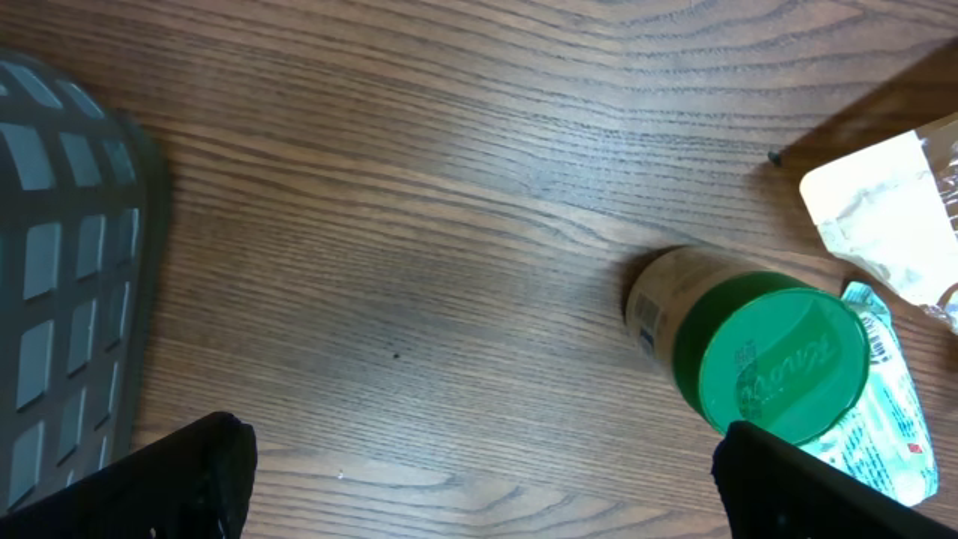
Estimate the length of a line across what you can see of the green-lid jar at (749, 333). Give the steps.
Actual size: about 6.3 cm
Endpoints: (715, 427), (772, 271)
Apparent size = sqrt((772 - 715)^2 + (427 - 271)^2) = 166 px
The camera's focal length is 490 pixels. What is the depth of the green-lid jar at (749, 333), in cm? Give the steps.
Distance = focal length * actual size / apparent size = 490 * 6.3 / 166 = 18.6 cm
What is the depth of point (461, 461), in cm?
27.5
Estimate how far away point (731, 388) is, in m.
0.18
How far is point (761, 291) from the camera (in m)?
0.17
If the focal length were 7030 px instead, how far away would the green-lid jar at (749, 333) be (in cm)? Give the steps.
Distance = focal length * actual size / apparent size = 7030 * 6.3 / 166 = 266.8 cm
